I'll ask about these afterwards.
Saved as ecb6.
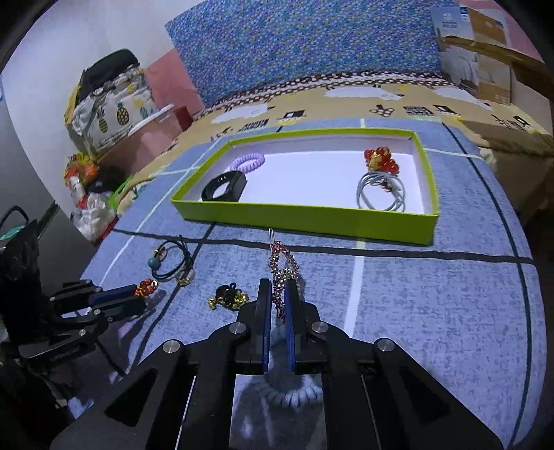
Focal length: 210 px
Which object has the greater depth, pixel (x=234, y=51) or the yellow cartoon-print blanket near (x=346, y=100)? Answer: Pixel (x=234, y=51).
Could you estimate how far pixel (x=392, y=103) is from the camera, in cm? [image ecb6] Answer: ~54.3 centimetres.
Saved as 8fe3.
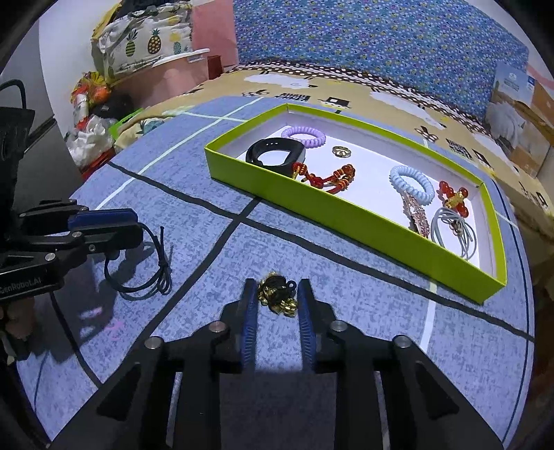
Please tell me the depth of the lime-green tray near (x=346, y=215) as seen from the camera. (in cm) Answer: ~13.4 centimetres.
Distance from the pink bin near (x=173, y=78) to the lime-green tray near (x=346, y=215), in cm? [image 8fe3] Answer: ~105.6 centimetres.
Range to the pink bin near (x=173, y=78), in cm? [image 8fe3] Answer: ~71.8 centimetres.
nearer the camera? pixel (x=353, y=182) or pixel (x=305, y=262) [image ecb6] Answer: Pixel (x=305, y=262).
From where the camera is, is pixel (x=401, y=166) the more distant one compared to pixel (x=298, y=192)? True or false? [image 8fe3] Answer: True.
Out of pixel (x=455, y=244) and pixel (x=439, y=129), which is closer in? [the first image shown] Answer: Pixel (x=455, y=244).
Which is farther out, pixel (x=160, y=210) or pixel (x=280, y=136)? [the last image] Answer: Pixel (x=280, y=136).
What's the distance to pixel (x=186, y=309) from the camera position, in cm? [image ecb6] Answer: ~16.4 centimetres.
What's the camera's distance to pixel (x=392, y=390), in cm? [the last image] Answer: ~4.7 centimetres.
